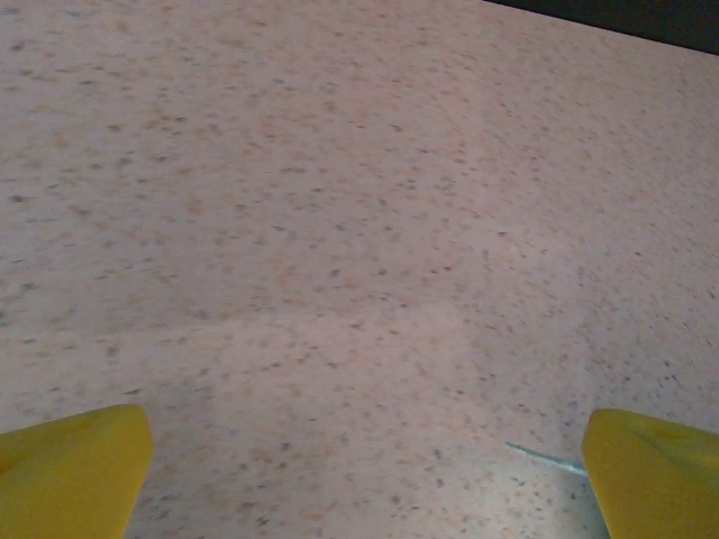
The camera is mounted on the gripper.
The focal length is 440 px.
Q: Range to the surface at <563, 238>, in centimetres?
A: approximately 25.9 centimetres
Q: Determine whether the surface at <715, 158> is positioned farther from the camera than the surface at <309, 51>. Return a boolean.
A: true
Q: Give an estimate of the distance between the surface at <165, 462> and the surface at <379, 289>. [centimetres]
A: approximately 11.0 centimetres
Q: Can you tell me which is farther away, the surface at <165, 462> or the surface at <379, 289>?
A: the surface at <379, 289>
Q: Which one's nearer, the surface at <236, 98> or the surface at <692, 122>?
A: the surface at <236, 98>
Q: Find the distance between the surface at <309, 51> and the surface at <692, 122>. [centimetres]
A: approximately 32.3 centimetres
Q: The surface at <236, 98> from the surface at <715, 158>, distance, in centimetres?
A: approximately 37.6 centimetres
